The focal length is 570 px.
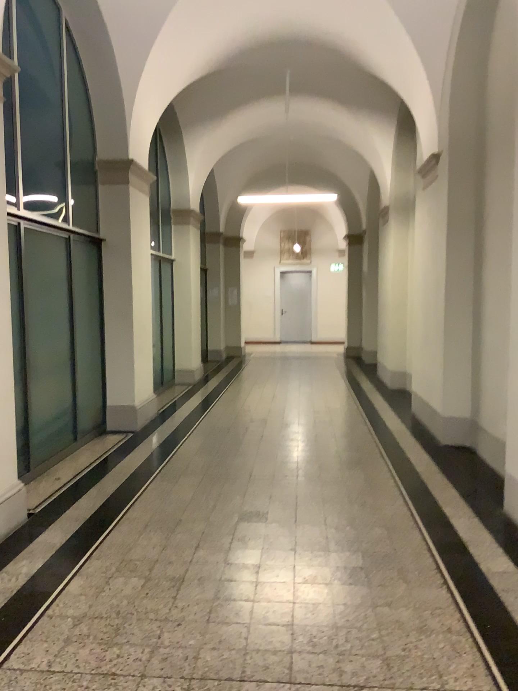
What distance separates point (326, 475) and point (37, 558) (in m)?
2.38

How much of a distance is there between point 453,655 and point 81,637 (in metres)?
1.63

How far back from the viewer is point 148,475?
487 cm

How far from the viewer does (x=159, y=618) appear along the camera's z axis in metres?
2.72

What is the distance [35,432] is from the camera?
15.6 ft

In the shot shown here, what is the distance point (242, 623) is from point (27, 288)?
3211 millimetres

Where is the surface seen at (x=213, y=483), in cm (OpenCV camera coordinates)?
(-36, 118, 465)

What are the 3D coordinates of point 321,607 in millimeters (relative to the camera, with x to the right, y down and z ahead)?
(308, 1314, 2801)

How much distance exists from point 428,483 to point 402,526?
2.79 feet

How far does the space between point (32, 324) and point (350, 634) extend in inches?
137

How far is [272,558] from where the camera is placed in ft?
10.9

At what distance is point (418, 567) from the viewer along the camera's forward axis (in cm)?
319

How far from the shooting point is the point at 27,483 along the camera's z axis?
4.17 m

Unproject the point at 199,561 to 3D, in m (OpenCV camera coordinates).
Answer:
(-0.33, 1.28, 3.29)

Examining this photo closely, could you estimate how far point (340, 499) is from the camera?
4.25 metres

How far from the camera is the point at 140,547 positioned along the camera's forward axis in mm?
3463

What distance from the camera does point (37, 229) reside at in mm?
4898
